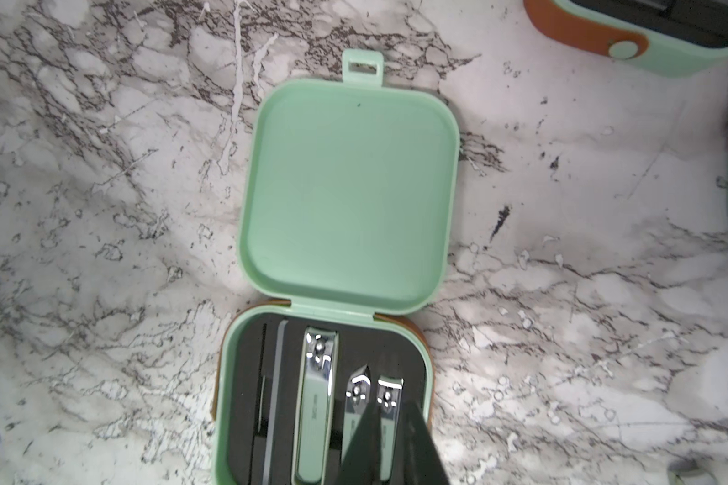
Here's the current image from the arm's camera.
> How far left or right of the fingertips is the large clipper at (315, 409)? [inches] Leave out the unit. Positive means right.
-1.6
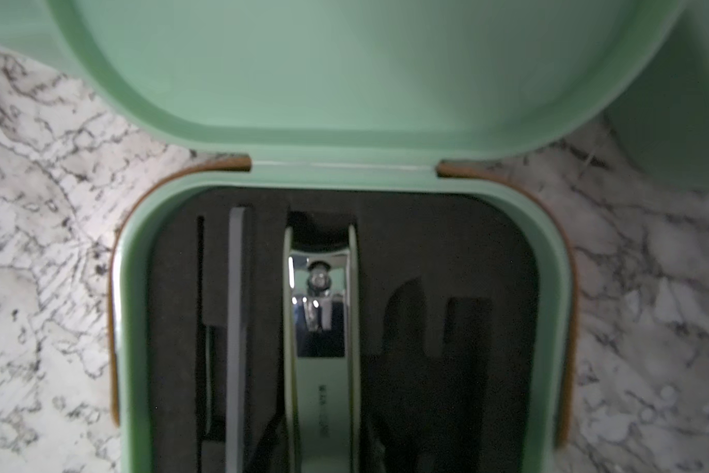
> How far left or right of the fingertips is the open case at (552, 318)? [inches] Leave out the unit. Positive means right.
2.3
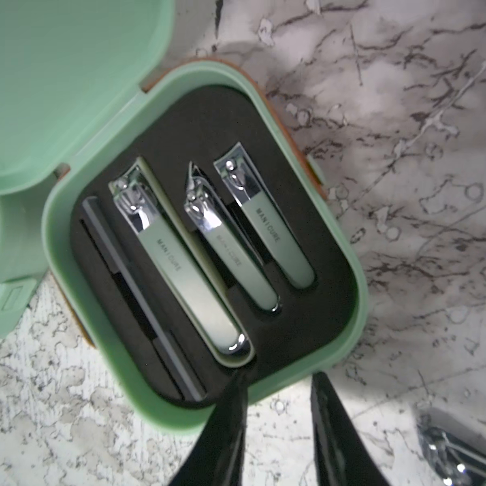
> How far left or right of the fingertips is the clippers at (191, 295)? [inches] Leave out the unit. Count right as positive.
-1.4
